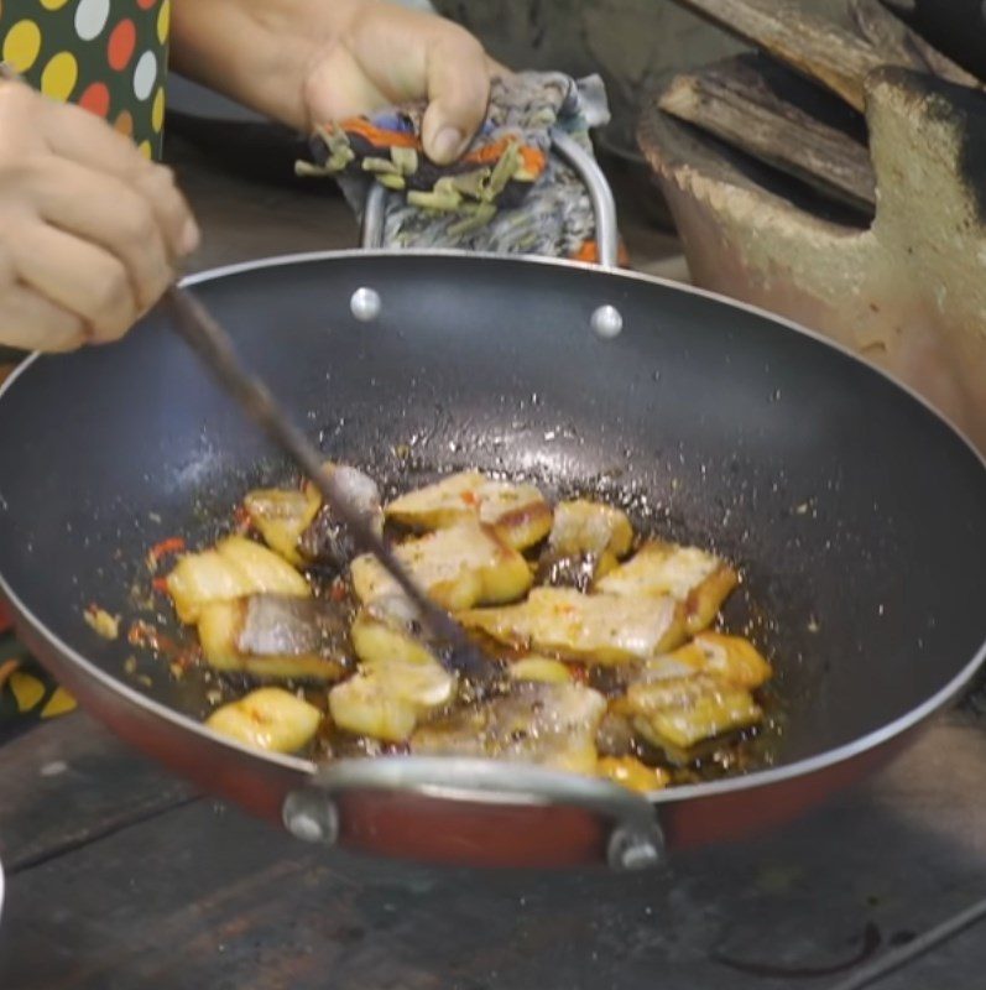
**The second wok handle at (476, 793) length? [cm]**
About 12 centimeters.

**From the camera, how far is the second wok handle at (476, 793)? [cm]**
About 84 centimeters.

